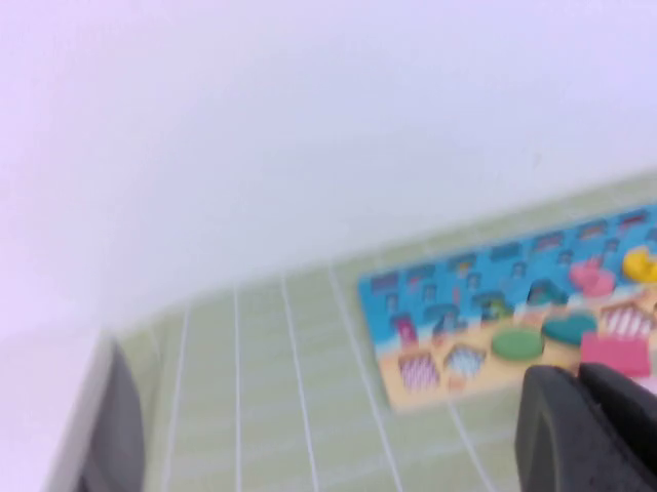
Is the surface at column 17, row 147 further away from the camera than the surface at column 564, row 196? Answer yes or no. no
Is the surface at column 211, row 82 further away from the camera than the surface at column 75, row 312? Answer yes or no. no
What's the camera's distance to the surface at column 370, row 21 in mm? around 556 millimetres
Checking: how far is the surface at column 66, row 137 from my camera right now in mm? around 566 millimetres
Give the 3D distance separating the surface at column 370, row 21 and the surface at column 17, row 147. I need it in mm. around 334 millimetres
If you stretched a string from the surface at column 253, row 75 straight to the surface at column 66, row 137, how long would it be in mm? around 177 millimetres
